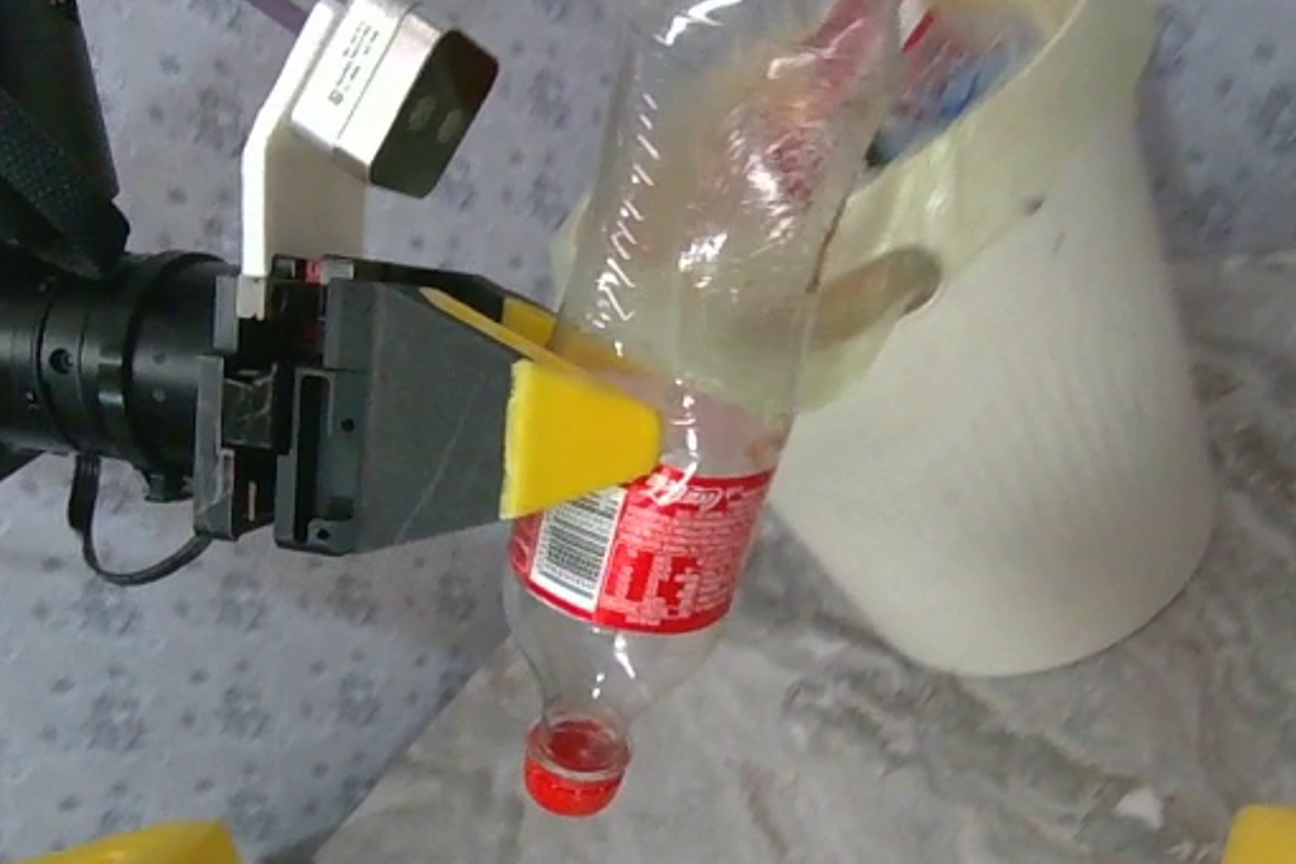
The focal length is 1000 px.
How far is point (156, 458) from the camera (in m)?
0.25
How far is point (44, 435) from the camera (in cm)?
25.0
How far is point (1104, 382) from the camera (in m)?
0.43
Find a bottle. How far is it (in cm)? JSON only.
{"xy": [761, 54], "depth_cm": 20.8}
